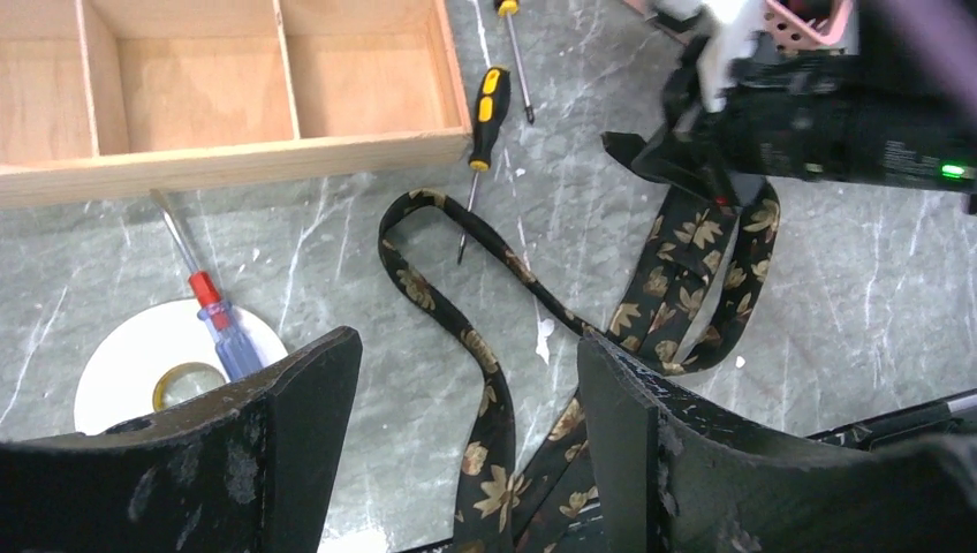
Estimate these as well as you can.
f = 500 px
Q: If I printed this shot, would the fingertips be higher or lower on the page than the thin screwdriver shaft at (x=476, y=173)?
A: In the shot, the fingertips appear lower than the thin screwdriver shaft at (x=476, y=173).
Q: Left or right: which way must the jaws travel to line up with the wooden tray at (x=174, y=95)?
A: Left, I think.
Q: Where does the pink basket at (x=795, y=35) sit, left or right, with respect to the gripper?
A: Right, no doubt.
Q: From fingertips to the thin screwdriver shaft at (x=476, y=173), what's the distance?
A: That's about 25.6 cm.
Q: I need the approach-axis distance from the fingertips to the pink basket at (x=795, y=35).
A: About 33.5 cm along the axis.
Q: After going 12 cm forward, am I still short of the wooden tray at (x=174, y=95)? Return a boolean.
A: true
